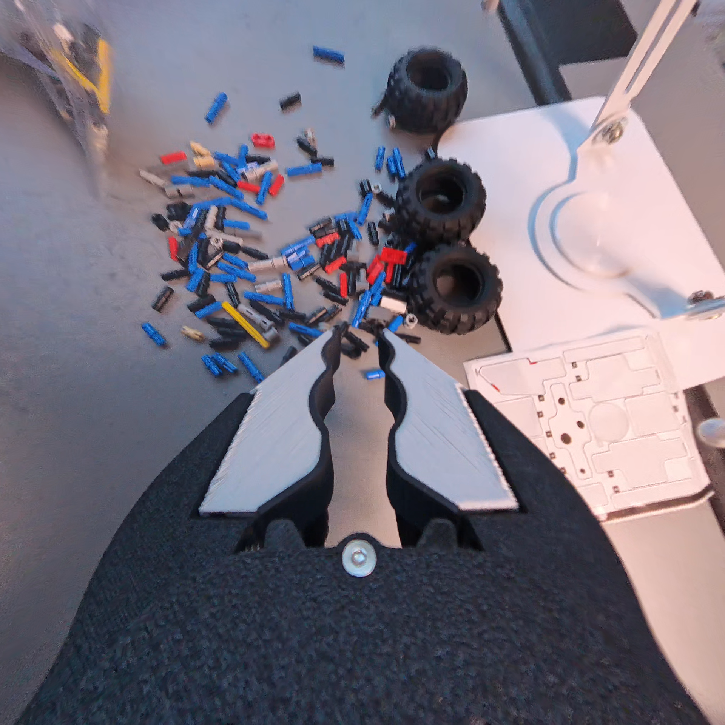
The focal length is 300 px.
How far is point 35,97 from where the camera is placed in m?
0.210

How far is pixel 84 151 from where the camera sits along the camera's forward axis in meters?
0.204

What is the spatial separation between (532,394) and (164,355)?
0.223 m

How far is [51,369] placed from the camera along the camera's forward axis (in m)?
0.175

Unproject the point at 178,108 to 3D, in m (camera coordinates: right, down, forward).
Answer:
(-0.131, -0.180, 0.216)

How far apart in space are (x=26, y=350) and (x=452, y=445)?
240mm

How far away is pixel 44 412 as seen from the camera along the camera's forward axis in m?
0.170

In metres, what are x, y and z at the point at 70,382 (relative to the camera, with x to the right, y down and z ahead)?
(-0.167, 0.012, 0.174)

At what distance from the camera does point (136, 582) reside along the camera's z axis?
52mm

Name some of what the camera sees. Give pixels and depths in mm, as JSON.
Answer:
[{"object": "sticker sheet", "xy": [588, 423], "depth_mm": 185}]

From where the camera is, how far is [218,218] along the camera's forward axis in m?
0.197

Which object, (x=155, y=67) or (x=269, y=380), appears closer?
(x=269, y=380)

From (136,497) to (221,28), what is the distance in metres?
0.336

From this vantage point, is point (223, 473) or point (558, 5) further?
point (558, 5)

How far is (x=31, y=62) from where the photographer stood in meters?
0.157

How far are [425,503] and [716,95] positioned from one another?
1.383ft

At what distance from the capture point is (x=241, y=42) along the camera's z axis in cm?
23.1

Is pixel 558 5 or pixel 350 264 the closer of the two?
pixel 350 264
